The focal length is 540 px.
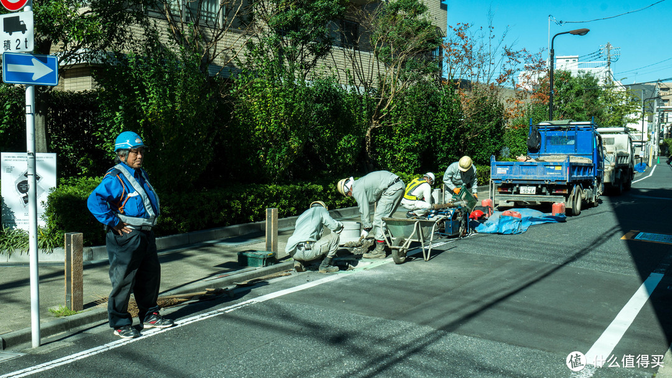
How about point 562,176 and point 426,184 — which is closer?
point 426,184

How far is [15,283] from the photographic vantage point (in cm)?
710

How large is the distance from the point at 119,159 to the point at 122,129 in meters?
5.05

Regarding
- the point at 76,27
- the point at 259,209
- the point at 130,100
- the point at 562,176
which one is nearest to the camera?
the point at 76,27

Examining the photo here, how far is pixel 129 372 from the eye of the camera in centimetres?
430

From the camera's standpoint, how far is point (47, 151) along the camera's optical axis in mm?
10086

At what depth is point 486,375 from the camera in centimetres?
421

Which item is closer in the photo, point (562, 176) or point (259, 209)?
point (259, 209)

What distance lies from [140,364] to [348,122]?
37.6ft

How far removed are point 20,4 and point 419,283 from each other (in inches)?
216

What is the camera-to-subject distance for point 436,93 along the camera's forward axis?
20.4 m

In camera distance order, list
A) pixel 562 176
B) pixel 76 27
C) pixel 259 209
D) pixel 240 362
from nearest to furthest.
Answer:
pixel 240 362, pixel 76 27, pixel 259 209, pixel 562 176

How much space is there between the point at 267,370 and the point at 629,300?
464 centimetres

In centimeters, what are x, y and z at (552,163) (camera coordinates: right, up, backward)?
(590, 69, -1480)

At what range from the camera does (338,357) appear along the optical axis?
4.57 metres

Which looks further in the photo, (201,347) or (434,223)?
(434,223)

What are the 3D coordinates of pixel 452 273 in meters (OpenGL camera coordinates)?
(1.67, -1.22, -7.84)

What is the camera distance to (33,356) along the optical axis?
15.4ft

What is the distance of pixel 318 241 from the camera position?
25.6 ft

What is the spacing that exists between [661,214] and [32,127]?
1574cm

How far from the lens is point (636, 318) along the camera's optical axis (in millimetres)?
5812

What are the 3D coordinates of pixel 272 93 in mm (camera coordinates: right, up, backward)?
(-1458, 2183, -12438)

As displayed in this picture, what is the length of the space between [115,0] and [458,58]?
16.7 m
